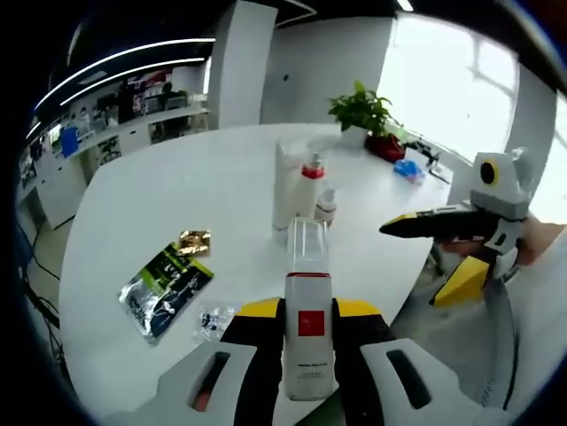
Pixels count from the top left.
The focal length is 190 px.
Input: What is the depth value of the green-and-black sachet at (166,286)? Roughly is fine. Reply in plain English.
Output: Close to 22 centimetres.
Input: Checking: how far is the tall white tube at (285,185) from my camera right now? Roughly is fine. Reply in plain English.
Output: About 27 centimetres from the camera.
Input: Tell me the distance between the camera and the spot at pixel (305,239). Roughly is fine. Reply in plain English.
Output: Roughly 12 centimetres.
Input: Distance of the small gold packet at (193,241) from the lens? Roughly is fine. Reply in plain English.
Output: 30 centimetres or so.
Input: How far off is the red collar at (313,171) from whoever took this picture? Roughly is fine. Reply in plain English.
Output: Around 30 centimetres.
